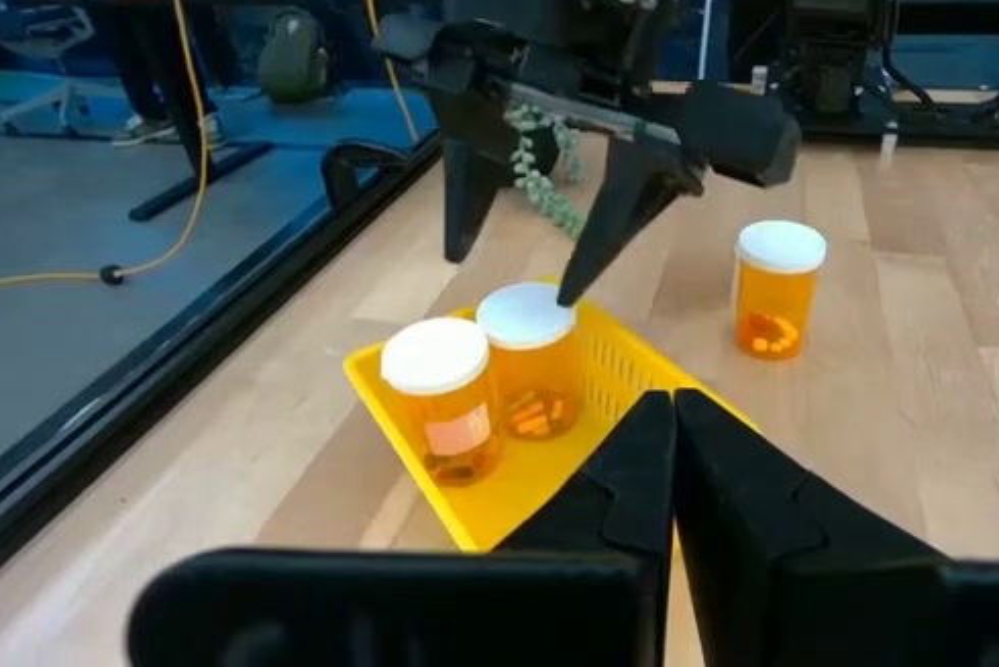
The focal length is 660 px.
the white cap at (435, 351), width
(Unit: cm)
I'd put it at 4.6 cm.

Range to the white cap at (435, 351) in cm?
Looks like 28.0 cm.

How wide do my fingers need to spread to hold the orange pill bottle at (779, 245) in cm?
It measures about 4.1 cm.

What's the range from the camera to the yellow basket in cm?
The depth is 29.1 cm.

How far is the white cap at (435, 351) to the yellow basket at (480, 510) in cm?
roughly 7.4 cm

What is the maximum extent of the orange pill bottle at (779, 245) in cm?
I'd say 7.6 cm.

